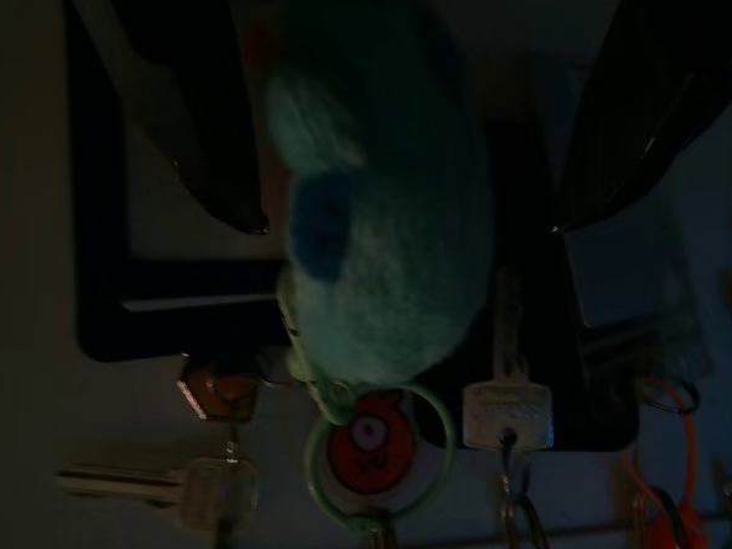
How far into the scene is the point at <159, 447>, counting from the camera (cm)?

11.2 centimeters.

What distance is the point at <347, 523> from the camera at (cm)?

Approximately 11.9 centimeters.

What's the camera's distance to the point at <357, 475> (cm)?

About 12.4 centimeters.

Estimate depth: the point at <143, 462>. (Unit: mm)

That's 111 millimeters.

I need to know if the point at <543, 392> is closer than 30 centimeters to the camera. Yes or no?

yes

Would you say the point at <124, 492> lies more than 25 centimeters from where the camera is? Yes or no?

no

